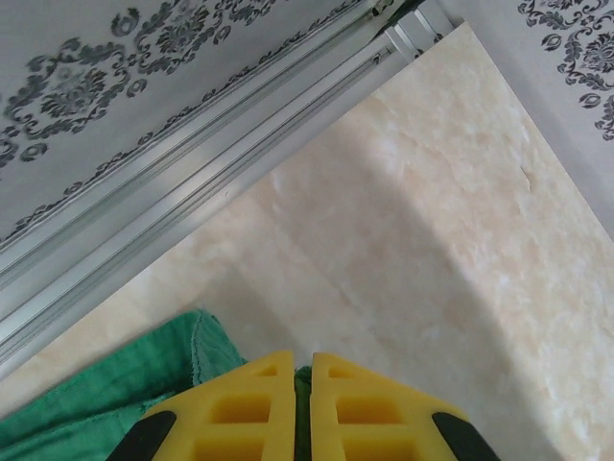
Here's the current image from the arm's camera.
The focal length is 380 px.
Is the distance from the camera to point x=144, y=224 greater than the distance to point x=368, y=21? Yes or no? No.
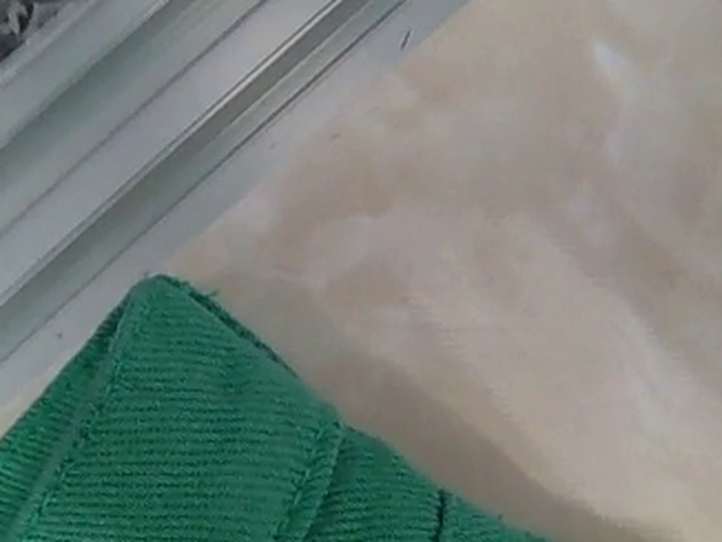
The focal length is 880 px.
Is the distance from the camera to point x=295, y=304 greater than the distance to point x=60, y=136? Yes or no? No.
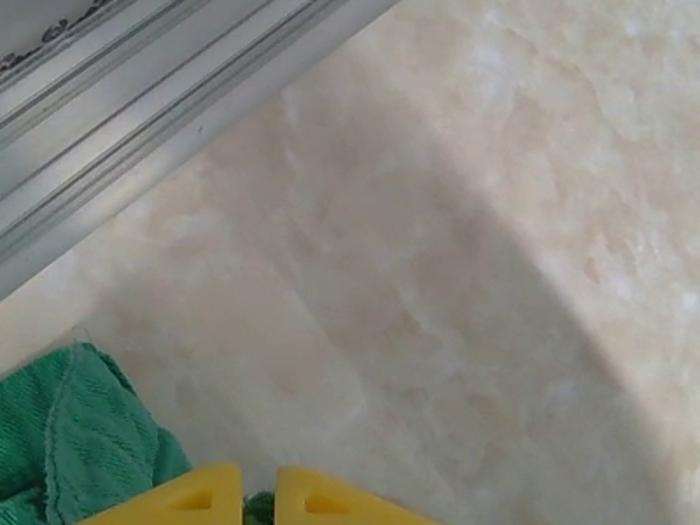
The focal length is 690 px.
Is the distance from the camera to point x=629, y=77 greater than the distance to point x=16, y=177? Yes or no? Yes.
